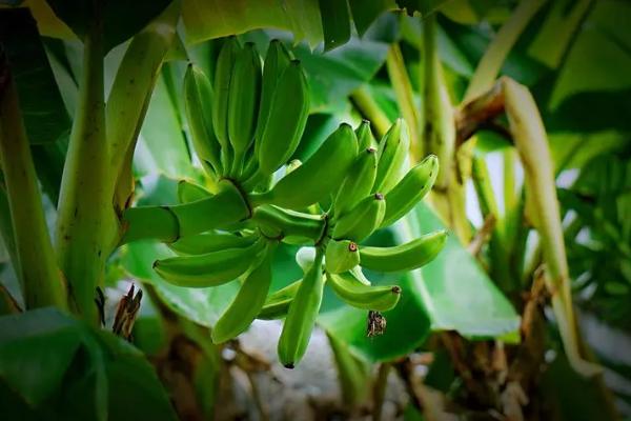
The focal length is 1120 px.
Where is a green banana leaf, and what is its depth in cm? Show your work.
Position in the image: (427, 302)
Edges: (324, 327), (496, 287)
Span in pixels = √((496 - 324)² + (327 - 287)²) = 177 px
Actual span ≈ 24.4 cm
Depth = focal length × actual span / span in pixels = 1120 × 24.4 / 177 = 154.4 cm
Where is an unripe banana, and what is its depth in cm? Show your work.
Position in the image: (224, 97)
Edges: (224, 174), (228, 38)
Span in pixels = √((228 - 224)² + (174 - 38)²) = 136 px
Actual span ≈ 15.4 cm
Depth = focal length × actual span / span in pixels = 1120 × 15.4 / 136 = 126.8 cm
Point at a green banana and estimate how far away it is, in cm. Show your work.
Position in the image: (244, 102)
Edges: (237, 174), (249, 42)
Span in pixels = √((249 - 237)² + (174 - 42)²) = 133 px
Actual span ≈ 14.6 cm
Depth = focal length × actual span / span in pixels = 1120 × 14.6 / 133 = 122.9 cm
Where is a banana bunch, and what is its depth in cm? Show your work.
Position in the image: (289, 204)
Edges: (217, 59), (384, 324)
Span in pixels = √((384 - 217)² + (324 - 59)²) = 313 px
Actual span ≈ 34.4 cm
Depth = focal length × actual span / span in pixels = 1120 × 34.4 / 313 = 123.1 cm
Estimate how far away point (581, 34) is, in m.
1.868
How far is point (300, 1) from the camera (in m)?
1.309
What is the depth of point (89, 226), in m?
1.135
